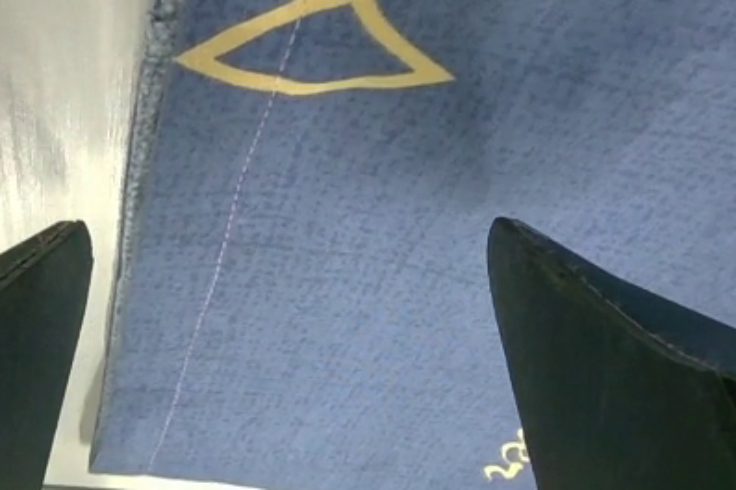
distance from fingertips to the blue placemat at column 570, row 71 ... 2.5 inches
